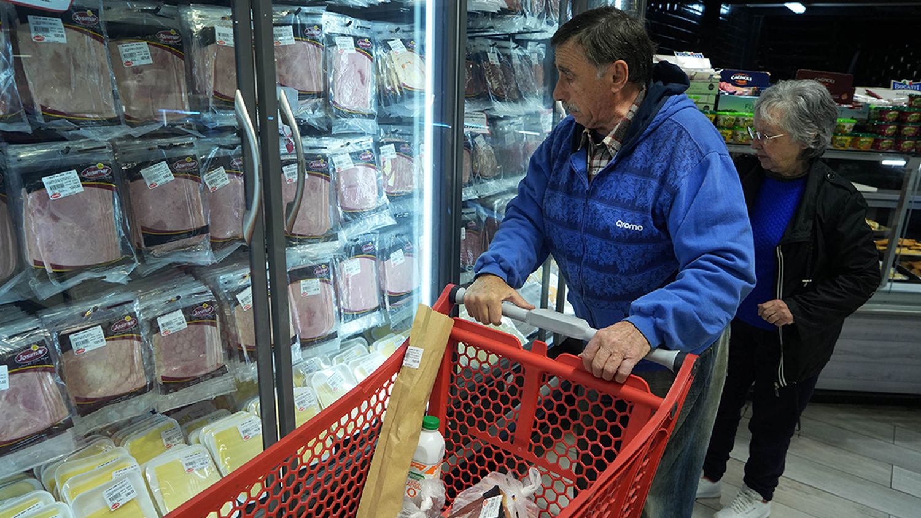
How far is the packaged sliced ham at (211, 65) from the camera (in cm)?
171.3
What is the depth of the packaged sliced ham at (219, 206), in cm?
185.0
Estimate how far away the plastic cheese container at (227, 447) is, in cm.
190.0
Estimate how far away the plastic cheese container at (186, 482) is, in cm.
174.5
